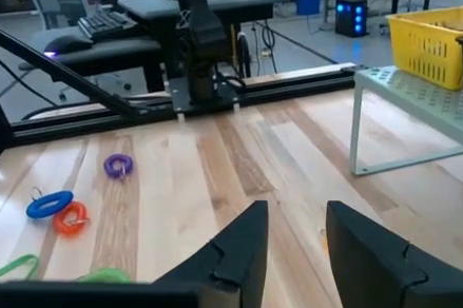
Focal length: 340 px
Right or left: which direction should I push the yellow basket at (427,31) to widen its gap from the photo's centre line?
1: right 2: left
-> 1
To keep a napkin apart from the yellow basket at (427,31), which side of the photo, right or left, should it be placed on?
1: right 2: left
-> 2
